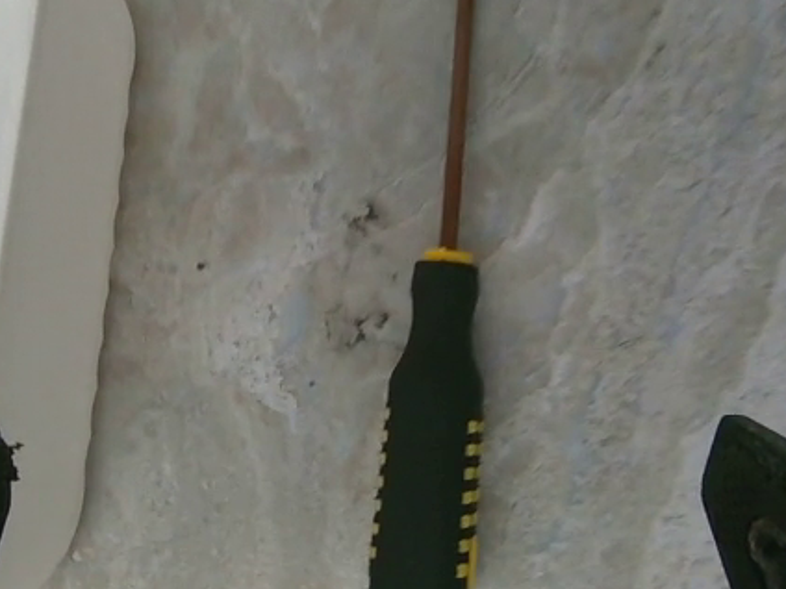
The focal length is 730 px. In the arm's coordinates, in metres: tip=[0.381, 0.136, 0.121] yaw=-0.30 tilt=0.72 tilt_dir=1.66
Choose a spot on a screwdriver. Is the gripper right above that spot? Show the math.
Screwdriver: at (429, 488)
Where the gripper would land: (477, 401)
Gap right in the image ≈ -0.012 m
Gap up in the image ≈ -0.020 m
Image right, in the arm's axes = (cos(yaw), sin(yaw)) = (cos(-0.30), sin(-0.30)) = (0.955, -0.296)
Image up, in the arm's axes = (-sin(yaw), cos(yaw)) = (0.296, 0.955)
Move = gap right · image right + gap up · image up = -0.012 · (0.955, -0.296) + (-0.020) · (0.296, 0.955) = (-0.017, -0.016) m
Target = tip + move = (0.381, 0.136) + (-0.017, -0.016) = (0.364, 0.120) m
Length of the move = √((-0.017)² + (-0.016)²) = 0.023 m
Lined up (within 0.02 m)? 0.023 ≥ 0.02, so no
